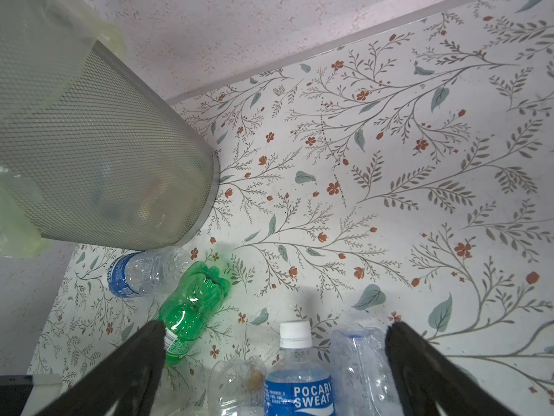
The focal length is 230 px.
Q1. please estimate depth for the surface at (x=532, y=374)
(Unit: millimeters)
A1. The depth is 179 millimeters.

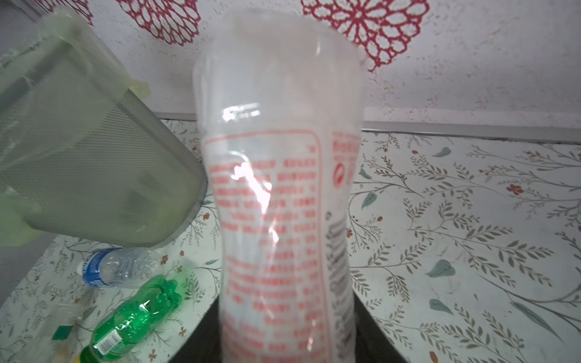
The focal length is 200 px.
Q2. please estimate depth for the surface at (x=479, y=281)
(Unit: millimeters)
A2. The depth is 240 millimeters.

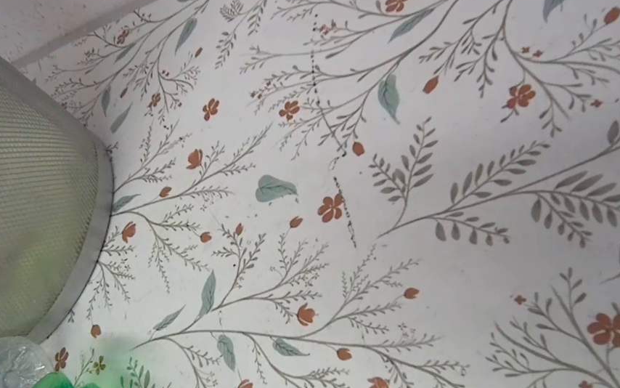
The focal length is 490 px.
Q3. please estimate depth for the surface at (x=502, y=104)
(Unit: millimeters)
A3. The depth is 272 millimeters.

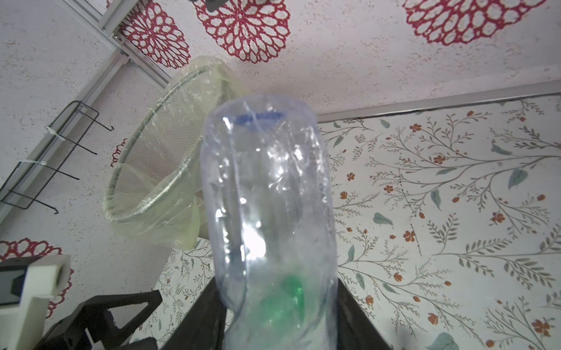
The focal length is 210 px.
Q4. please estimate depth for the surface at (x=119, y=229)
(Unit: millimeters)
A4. The depth is 277 millimeters.

